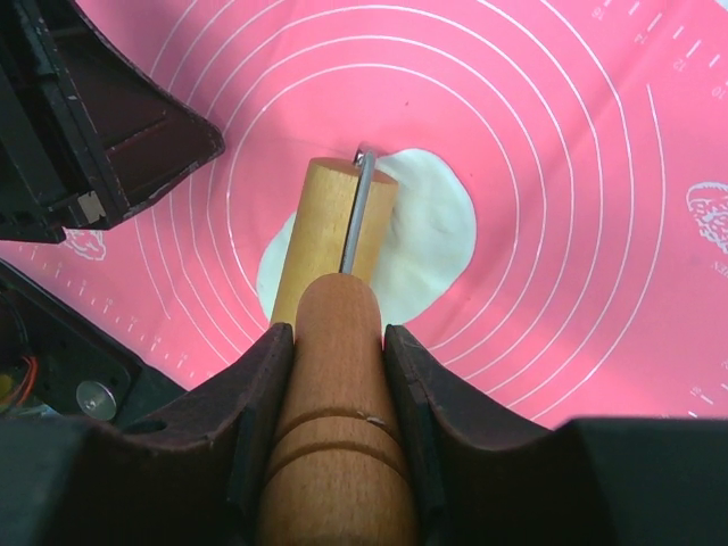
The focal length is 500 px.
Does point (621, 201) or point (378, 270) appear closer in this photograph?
point (621, 201)

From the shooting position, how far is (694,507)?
1.20 inches

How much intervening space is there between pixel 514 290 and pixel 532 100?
0.275 ft

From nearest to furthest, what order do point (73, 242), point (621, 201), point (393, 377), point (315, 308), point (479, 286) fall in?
point (393, 377), point (315, 308), point (621, 201), point (479, 286), point (73, 242)

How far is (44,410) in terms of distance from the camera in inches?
12.61

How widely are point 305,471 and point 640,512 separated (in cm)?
6.5

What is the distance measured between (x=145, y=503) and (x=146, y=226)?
9.76 inches

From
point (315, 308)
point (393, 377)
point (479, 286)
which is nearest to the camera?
point (393, 377)

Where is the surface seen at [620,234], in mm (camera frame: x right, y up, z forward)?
(110, 16, 214)

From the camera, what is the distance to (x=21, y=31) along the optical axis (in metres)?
0.140

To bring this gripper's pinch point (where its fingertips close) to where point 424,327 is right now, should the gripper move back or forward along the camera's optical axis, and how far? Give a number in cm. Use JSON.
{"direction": "forward", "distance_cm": 9.8}

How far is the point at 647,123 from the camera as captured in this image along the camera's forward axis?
7.80 inches

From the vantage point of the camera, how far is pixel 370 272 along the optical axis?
0.712 feet

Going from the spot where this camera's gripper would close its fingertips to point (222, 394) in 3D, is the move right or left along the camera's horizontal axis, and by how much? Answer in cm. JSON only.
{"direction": "left", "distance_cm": 1.8}

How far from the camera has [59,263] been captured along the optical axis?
0.286 meters

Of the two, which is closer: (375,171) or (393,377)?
(393,377)

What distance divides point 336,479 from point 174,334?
0.743ft

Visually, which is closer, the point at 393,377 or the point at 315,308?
the point at 393,377

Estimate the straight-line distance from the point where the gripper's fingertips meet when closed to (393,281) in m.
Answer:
0.095

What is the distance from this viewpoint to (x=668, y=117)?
19.6 cm

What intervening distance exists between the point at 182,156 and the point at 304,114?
5.8cm

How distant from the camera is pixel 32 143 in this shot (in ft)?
0.473

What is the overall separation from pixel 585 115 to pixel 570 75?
0.017 metres

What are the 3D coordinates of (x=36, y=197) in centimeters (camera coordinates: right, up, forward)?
(-10.1, 2.3, 14.8)

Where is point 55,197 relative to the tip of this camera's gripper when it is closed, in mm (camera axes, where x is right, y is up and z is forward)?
(-89, 42, 2)

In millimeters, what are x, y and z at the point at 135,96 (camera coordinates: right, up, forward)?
(-88, 68, 186)

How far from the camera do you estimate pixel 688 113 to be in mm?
194
